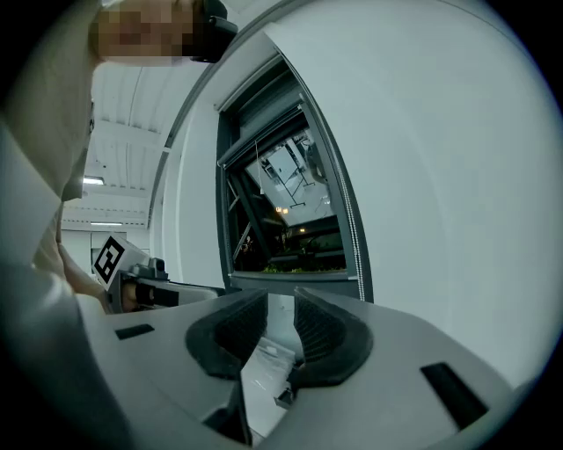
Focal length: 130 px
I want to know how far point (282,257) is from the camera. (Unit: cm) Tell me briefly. About 101.6 cm.
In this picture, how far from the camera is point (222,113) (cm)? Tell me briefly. Roughly 102.1 cm from the viewpoint.
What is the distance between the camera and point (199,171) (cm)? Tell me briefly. Close to 77.8 cm.
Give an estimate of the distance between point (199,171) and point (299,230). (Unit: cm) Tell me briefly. Looks like 96.9 cm.
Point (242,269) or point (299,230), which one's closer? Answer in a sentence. Point (242,269) is in front.
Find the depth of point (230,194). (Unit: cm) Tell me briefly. About 93.0 cm from the camera.
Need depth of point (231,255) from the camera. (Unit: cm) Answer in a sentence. The camera is 82.0 cm from point (231,255).
